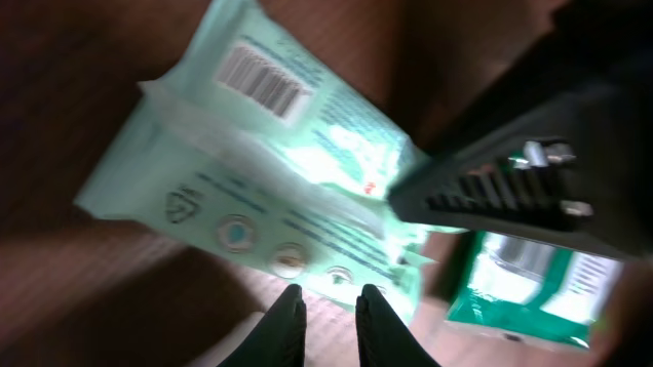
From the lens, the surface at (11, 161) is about 10.0 cm away.
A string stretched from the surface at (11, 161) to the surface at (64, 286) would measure 4.4 cm.
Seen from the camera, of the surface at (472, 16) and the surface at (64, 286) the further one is the surface at (472, 16).
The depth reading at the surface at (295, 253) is 12.4 cm.
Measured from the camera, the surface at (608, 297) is 24.7 cm away.
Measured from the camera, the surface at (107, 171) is 10.8 cm away.
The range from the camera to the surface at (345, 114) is 11.9 cm.
